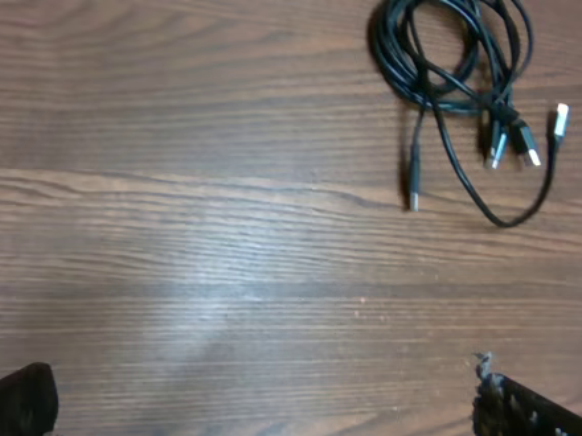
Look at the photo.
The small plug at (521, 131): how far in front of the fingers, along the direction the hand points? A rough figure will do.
28 cm

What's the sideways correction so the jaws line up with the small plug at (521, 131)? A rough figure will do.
20 cm to the right

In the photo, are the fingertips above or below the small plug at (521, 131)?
below

